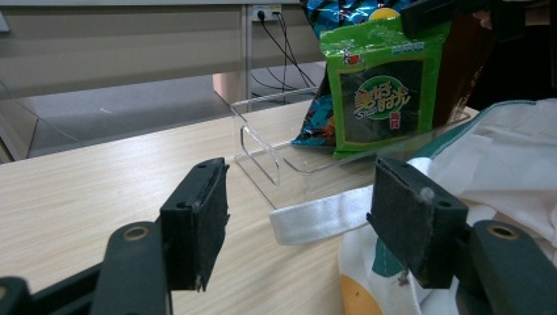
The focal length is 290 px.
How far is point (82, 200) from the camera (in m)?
0.304
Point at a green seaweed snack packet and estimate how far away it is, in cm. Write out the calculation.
Location: (384, 63)
Edge pixels: (332, 91), (436, 78)
Apparent size = sqrt((436 - 332)^2 + (91 - 78)^2) = 105 px
Actual size: about 10.5 cm
Depth = focal length * actual size / apparent size = 290 * 10.5 / 105 = 29.0 cm
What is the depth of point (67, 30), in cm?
116.6
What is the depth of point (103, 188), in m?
0.321
